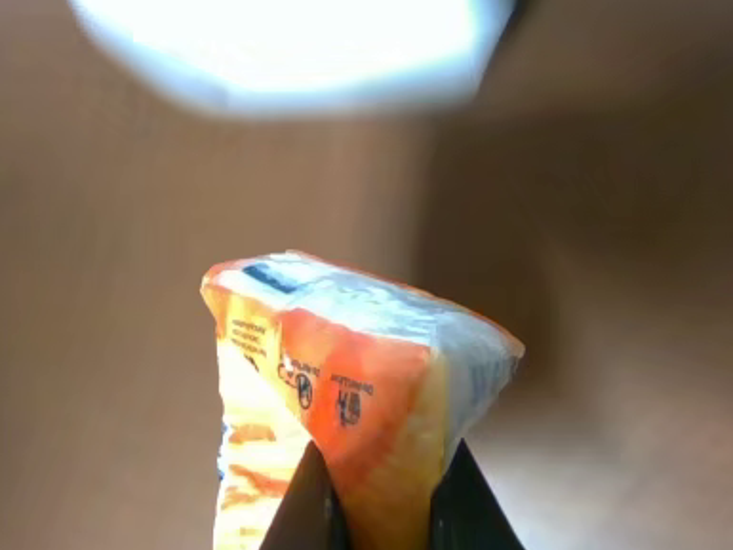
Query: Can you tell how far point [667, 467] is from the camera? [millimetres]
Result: 147
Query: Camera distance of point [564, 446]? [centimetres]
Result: 15.5
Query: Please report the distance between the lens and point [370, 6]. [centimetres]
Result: 17.5
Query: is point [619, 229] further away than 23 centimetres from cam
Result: no
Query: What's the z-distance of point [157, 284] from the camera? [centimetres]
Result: 19.6
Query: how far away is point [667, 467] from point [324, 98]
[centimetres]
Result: 13.2
